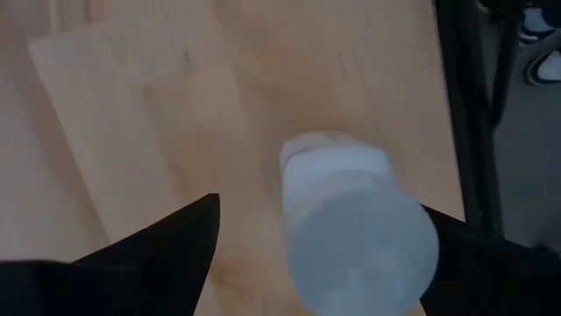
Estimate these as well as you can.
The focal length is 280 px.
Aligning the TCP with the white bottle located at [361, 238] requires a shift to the right.
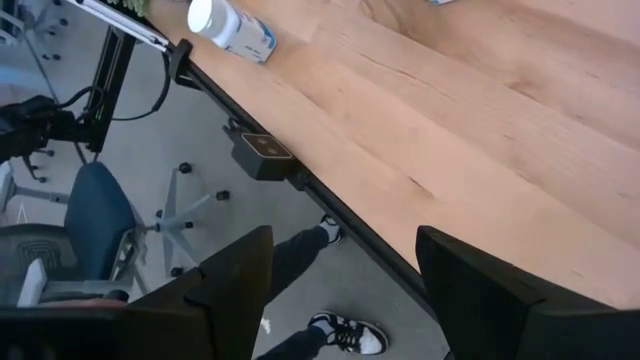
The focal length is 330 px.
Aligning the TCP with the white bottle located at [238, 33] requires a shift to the left.
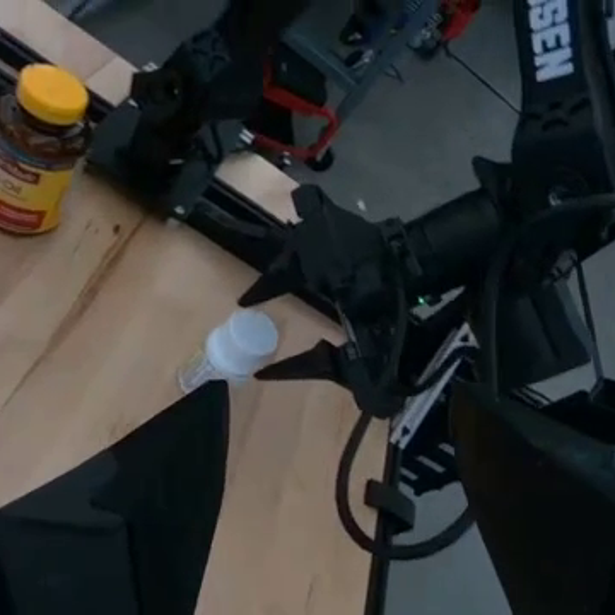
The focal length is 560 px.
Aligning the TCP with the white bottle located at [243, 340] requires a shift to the left.
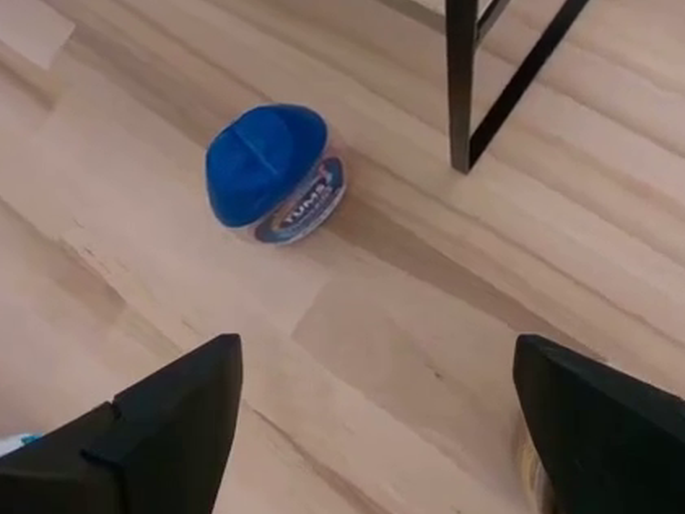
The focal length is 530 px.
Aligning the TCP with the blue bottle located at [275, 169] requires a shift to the left.
